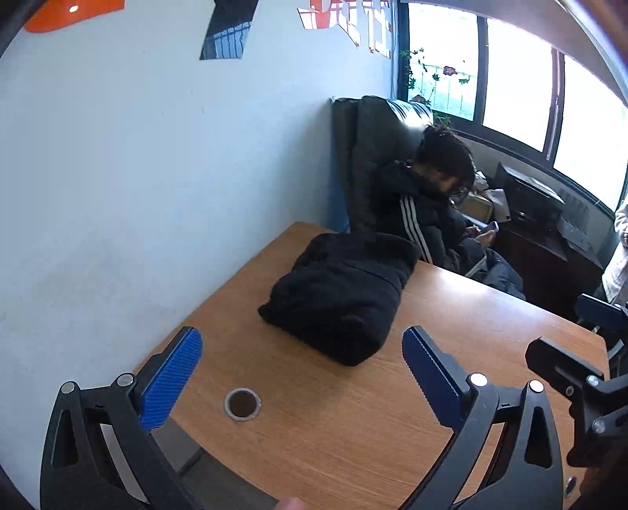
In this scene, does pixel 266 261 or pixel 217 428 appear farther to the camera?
pixel 266 261

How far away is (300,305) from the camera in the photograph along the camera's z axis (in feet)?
1.567

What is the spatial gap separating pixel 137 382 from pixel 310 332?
1.438 feet

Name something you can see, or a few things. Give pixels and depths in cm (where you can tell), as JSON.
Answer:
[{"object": "pale blue wall", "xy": [157, 177]}, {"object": "black jacket", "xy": [342, 294]}, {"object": "wooden table", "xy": [353, 424], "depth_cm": 35.1}]

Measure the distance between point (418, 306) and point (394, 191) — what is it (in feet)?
1.235

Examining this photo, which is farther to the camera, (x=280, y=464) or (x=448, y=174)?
(x=448, y=174)

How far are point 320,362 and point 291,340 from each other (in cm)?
8.0

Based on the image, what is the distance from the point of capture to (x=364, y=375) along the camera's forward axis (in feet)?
1.399

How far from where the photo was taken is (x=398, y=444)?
1.017 feet

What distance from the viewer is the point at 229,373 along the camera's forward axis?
1.420ft

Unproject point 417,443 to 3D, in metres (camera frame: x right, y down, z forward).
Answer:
(0.194, 0.321, 0.304)

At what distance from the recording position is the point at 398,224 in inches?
28.66

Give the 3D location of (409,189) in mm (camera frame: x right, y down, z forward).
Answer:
(327, -230, 706)

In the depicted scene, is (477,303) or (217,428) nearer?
(217,428)

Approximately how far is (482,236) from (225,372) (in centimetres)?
93.8

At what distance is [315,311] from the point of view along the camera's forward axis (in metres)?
0.458

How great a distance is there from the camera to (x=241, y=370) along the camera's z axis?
439mm

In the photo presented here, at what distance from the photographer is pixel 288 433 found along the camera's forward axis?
0.343 meters
